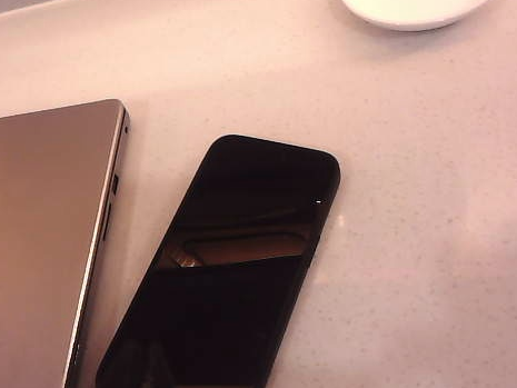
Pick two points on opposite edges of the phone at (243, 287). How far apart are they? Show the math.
Physical span ≈ 7.9 cm
Opposite edges: (155, 255), (292, 306)
Span in the image = sqrt((292 - 155)^2 + (306 - 255)^2) = 146 px
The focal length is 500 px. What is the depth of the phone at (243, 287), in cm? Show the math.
Distance from the camera = focal length * physical span / span in the image = 500 * 7.9 / 146 = 27.1 cm
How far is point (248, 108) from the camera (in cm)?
33.2
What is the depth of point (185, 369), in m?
0.240
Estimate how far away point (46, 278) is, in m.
0.282
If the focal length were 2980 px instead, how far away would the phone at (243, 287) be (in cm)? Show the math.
Distance from the camera = focal length * physical span / span in the image = 2980 * 7.9 / 146 = 161.2 cm
